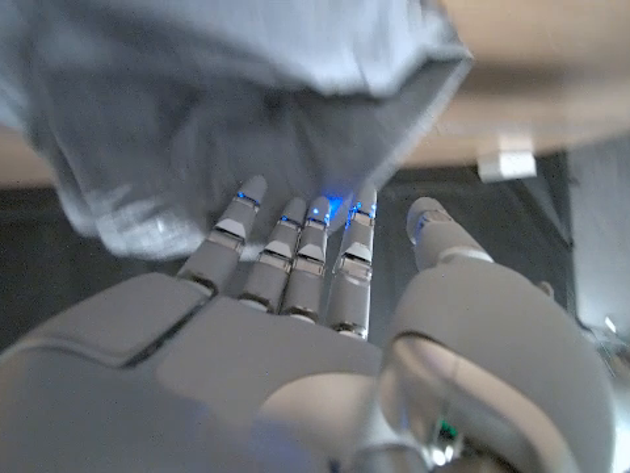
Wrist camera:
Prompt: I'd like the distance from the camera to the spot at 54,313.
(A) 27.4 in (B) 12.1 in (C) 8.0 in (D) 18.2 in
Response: (D)

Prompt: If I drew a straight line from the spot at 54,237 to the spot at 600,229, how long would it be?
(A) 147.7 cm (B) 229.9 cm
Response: (B)

